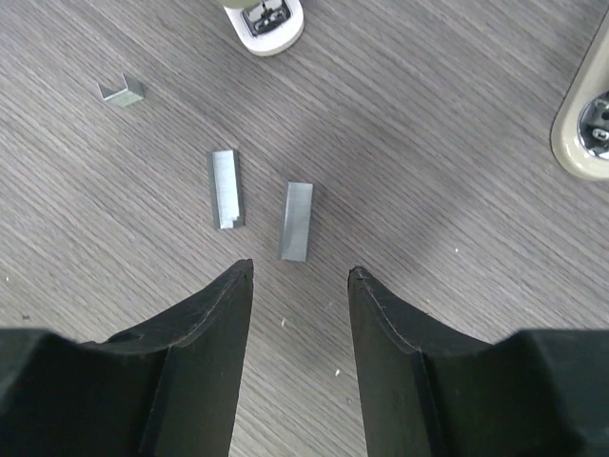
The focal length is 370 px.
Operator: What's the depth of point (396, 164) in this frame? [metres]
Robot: 0.165 metres
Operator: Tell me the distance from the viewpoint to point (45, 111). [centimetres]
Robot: 17.8 centimetres
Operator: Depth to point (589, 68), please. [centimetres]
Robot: 14.9 centimetres
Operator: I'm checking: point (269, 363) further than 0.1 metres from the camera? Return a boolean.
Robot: true
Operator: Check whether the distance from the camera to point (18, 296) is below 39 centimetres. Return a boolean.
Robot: true
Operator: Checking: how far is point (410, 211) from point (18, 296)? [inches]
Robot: 7.8 inches
